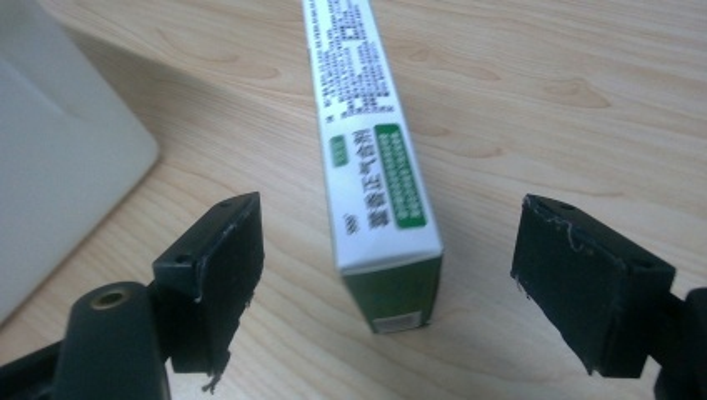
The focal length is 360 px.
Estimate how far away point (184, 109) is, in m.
0.254
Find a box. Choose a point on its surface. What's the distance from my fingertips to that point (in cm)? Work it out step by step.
Where the fingertips would meet: at (381, 227), depth ≈ 11.2 cm
Box: at (381, 217), depth ≈ 9.4 cm
Forward = object depth − fingertip depth = 9.4 − 11.2 = -1.8 cm
Right of the fingertips ≈ -0.1 cm
Down from the fingertips ≈ -0.4 cm
Straight-line distance = √(forward² + right² + down²) = √((-1.8)² + (-0.1)² + (-0.4)²) = 1.8 cm
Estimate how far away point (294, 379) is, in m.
0.160
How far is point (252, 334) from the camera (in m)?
0.172
